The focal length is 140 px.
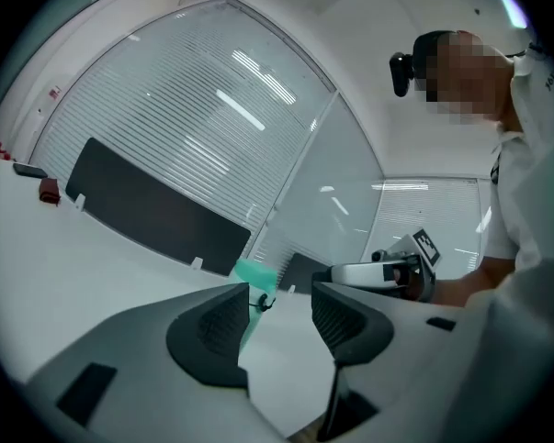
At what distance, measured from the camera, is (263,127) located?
2.074 feet

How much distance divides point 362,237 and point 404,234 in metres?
0.468

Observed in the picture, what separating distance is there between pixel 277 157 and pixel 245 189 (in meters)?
0.249

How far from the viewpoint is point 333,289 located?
7.7cm

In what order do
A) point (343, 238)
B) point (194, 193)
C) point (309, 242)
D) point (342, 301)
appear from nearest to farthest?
1. point (342, 301)
2. point (194, 193)
3. point (309, 242)
4. point (343, 238)

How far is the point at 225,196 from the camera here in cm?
59.6

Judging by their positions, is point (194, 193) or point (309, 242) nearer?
point (194, 193)

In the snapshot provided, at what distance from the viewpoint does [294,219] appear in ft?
2.653

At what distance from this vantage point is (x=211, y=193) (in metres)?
0.562

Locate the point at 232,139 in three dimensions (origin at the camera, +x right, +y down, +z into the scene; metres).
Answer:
(-0.206, -0.376, 0.570)

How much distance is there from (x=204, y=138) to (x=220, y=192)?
0.246 metres

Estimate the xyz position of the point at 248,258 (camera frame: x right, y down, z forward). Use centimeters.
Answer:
(-14.1, 18.3, 67.2)

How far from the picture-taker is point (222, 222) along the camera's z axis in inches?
22.18

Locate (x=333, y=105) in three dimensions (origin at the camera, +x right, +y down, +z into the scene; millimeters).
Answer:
(458, -946, 877)

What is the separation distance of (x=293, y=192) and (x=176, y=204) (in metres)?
0.580

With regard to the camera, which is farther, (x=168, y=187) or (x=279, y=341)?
(x=168, y=187)

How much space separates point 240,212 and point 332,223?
0.696 m

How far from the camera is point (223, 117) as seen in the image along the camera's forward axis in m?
0.527

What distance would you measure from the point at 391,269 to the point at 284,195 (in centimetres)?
66.2

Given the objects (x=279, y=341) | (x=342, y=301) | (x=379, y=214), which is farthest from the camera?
(x=379, y=214)

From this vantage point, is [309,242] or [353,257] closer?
[309,242]

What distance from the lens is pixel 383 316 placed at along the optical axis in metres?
0.042

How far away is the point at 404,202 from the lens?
1.235 m
